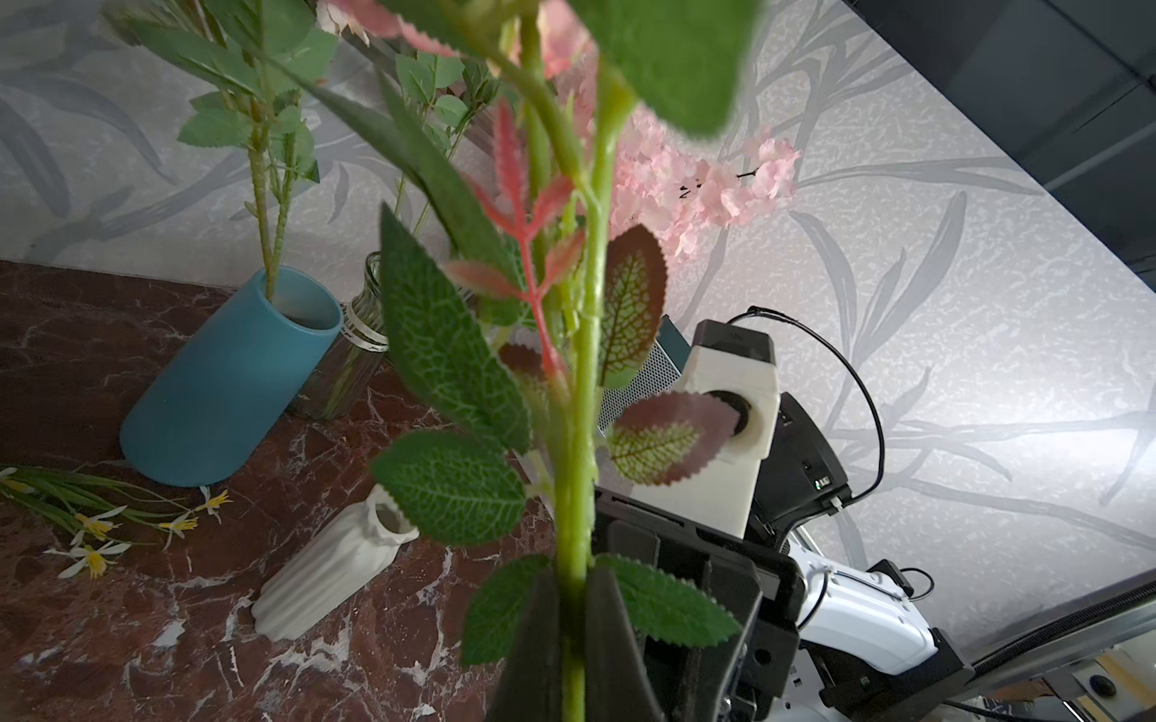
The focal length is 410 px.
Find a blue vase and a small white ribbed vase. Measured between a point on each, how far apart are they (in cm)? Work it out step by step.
Blue vase: pixel (211, 407), depth ≈ 34.1 cm
Small white ribbed vase: pixel (347, 555), depth ≈ 32.5 cm
Difference across the image ≈ 16.5 cm
Depth difference = 34.1 - 32.5 = 1.6 cm
Total distance = √(difference across the image² + depth difference²) = √(16.5² + 1.6²) = 16.6 cm
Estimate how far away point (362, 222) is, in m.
0.641
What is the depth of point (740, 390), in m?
0.139
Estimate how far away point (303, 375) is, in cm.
36.4
